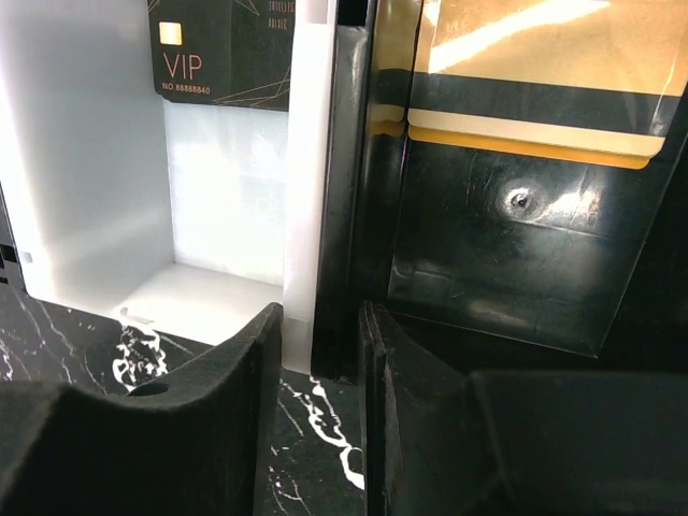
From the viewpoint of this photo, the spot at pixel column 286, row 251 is 0.13 meters away.
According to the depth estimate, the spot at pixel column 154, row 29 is 0.19 meters from the camera.
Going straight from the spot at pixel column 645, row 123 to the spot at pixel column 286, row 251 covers 0.13 meters.
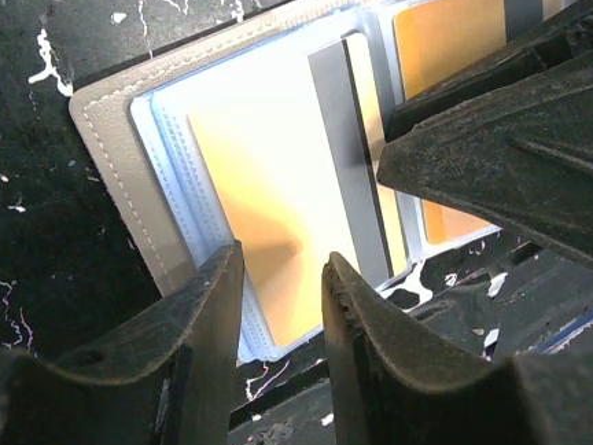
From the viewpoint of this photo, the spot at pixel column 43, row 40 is 0.12 meters away.
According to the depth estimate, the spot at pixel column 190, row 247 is 0.15 meters from the camera.
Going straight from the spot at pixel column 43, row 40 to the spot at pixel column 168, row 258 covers 0.07 meters.
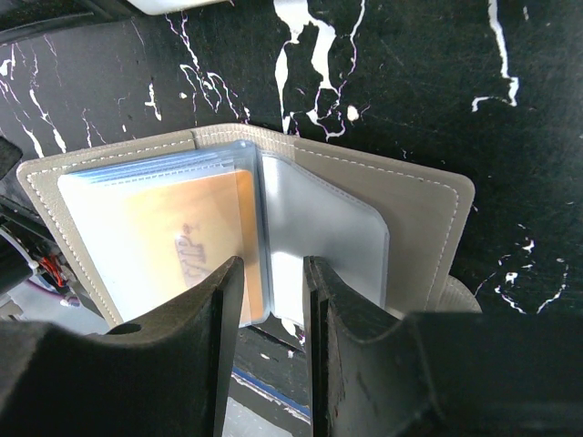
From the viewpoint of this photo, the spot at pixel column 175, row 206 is 0.14 meters away.
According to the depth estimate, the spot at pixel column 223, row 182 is 0.14 meters from the camera.
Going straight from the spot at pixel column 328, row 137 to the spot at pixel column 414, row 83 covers 0.03 meters.
